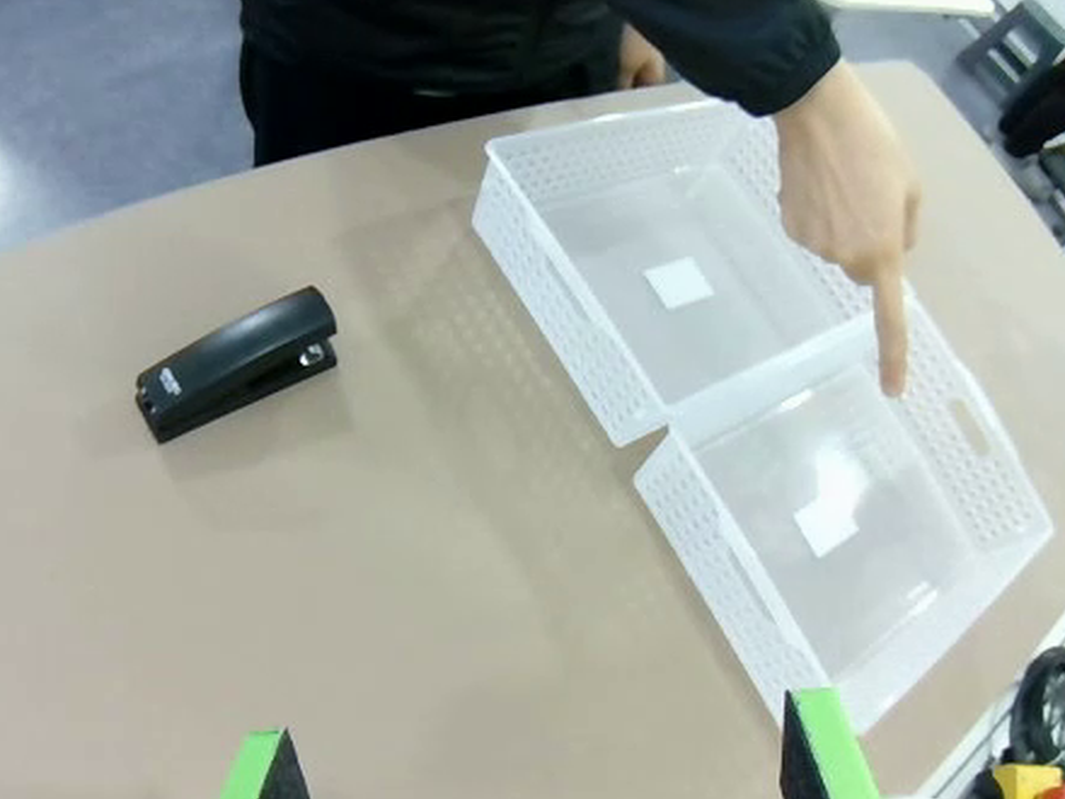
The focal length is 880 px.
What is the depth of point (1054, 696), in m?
0.763
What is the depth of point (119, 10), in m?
1.780
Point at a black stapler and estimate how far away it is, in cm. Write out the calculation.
Position in the image: (238, 361)
Opposite edges: (138, 410), (334, 319)
Apparent size = √((334 − 138)² + (410 − 319)²) = 216 px
Physical size ≈ 11.9 cm
Distance from the camera = focal length × physical size / apparent size = 880 × 11.9 / 216 = 48.5 cm
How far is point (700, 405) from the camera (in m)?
0.501
